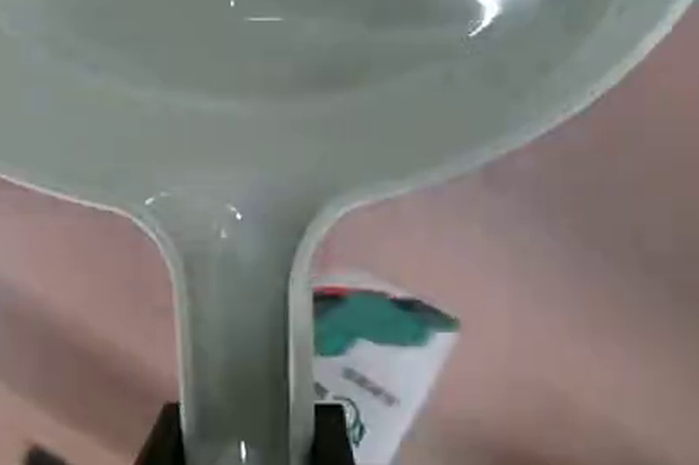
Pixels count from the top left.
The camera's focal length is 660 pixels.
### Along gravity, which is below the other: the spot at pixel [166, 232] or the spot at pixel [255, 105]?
the spot at pixel [255, 105]

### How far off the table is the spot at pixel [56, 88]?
0.297 m

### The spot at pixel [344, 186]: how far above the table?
0.307 m

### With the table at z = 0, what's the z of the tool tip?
0.341 m

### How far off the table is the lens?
0.419 m

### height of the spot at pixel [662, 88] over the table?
0.000 m

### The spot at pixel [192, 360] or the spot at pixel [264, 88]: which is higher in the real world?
the spot at pixel [192, 360]

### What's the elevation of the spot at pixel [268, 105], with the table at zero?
0.276 m

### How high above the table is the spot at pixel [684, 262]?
0.000 m

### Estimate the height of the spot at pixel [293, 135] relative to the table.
0.287 m

